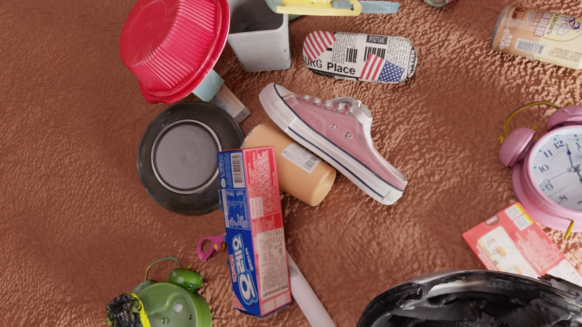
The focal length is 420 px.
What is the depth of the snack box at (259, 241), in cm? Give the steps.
Edge pixels: (244, 148), (263, 316)
Actual size: about 21.5 cm
Apparent size = sqrt((263 - 244)^2 + (316 - 148)^2) = 169 px
Distance from the camera = focal length * actual size / apparent size = 420 * 21.5 / 169 = 53.4 cm
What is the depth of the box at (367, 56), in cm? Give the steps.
Edge pixels: (302, 52), (417, 61)
Actual size: about 16.4 cm
Apparent size = sqrt((417 - 302)^2 + (61 - 52)^2) = 115 px
Distance from the camera = focal length * actual size / apparent size = 420 * 16.4 / 115 = 59.9 cm
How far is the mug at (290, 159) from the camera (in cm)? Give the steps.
Edge pixels: (246, 135), (328, 193)
Actual size: about 13.9 cm
Apparent size = sqrt((328 - 246)^2 + (193 - 135)^2) = 100 px
Distance from the camera = focal length * actual size / apparent size = 420 * 13.9 / 100 = 58.4 cm
